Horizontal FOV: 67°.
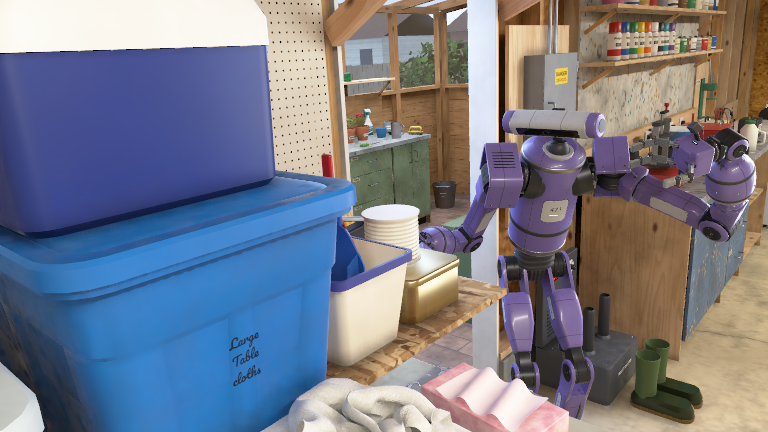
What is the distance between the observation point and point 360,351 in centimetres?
118.4

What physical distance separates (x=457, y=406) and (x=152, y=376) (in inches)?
22.27

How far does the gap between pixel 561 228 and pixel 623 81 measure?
1906mm

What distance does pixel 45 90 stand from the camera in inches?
26.00

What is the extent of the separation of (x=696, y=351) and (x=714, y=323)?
414 millimetres

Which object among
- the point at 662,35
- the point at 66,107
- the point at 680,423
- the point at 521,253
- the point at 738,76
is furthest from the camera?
the point at 738,76

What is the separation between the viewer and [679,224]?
2.916 metres

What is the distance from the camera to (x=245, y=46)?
850 millimetres

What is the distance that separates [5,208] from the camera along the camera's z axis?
708 mm

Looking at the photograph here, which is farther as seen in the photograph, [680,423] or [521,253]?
[680,423]

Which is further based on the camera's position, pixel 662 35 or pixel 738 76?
pixel 738 76

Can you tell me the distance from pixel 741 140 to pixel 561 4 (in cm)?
178.5

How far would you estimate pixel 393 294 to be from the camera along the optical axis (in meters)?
1.222

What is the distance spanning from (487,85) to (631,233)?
1251 mm

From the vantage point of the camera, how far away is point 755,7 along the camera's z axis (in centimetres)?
613.1

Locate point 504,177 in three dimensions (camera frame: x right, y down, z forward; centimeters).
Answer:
(39.0, -12.4, 187.2)

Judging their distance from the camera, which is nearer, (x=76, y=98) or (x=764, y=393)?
(x=76, y=98)

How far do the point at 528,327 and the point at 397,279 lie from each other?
1.129 m

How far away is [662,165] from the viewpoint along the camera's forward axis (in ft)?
10.023

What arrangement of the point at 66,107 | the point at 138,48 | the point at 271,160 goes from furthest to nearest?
the point at 271,160
the point at 138,48
the point at 66,107

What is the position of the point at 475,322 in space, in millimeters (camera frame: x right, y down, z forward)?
(447, 520, 2829)

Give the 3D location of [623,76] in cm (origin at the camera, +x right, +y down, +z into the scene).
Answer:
(146.8, -85.5, 354.9)

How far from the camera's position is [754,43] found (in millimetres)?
6213
